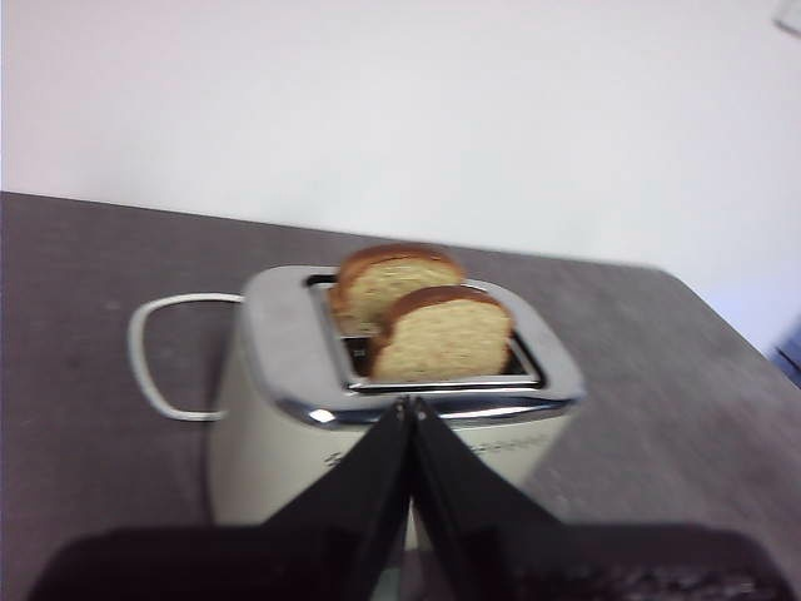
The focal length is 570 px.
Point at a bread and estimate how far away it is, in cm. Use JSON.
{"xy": [446, 332], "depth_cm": 37.5}
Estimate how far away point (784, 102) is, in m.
1.011
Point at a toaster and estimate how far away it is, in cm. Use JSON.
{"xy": [298, 401], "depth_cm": 32.8}
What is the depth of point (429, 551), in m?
0.100
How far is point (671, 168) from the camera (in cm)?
102.9
